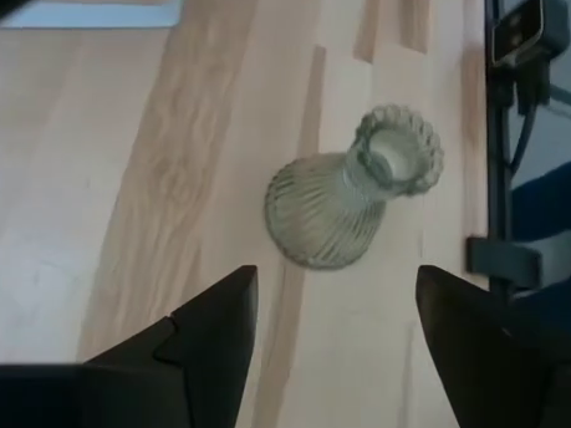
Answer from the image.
[INFO] depth to the spot at pixel (482, 190): 30 centimetres
[INFO] the spot at pixel (372, 93) z distance from camera: 29 centimetres
[INFO] depth at the spot at pixel (245, 182): 25 centimetres
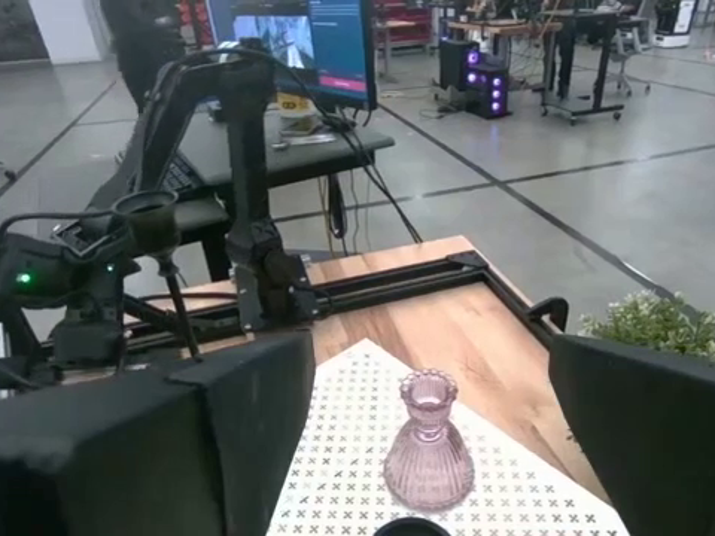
[INFO] depth to the spot at pixel (684, 32): 586 centimetres
[INFO] the spot at pixel (556, 241) z distance from camera: 292 centimetres
[INFO] depth at the spot at pixel (60, 346): 53 centimetres
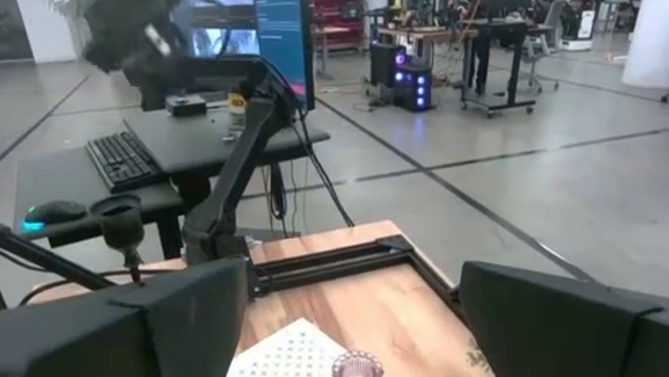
[INFO] depth to the spot at pixel (555, 46): 638 centimetres
[INFO] the spot at pixel (549, 360) z distance from camera: 8 centimetres
[INFO] depth at the spot at pixel (344, 327): 72 centimetres
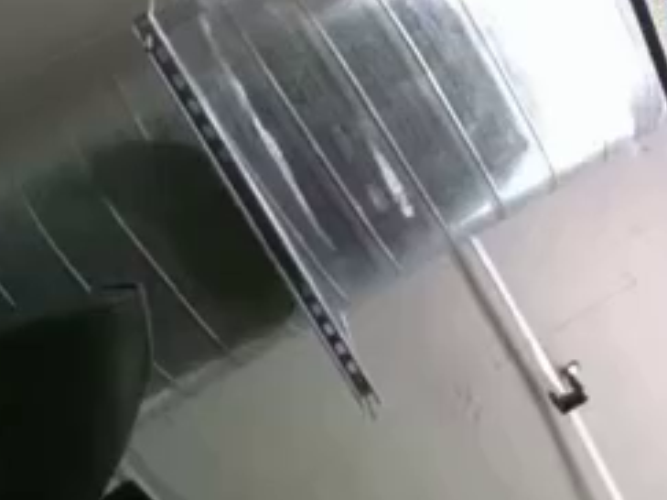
[INFO] depth to the spot at pixel (580, 333): 179 centimetres
[INFO] the spot at pixel (511, 394) z distance from camera: 182 centimetres
[INFO] depth at the spot at pixel (435, 122): 102 centimetres
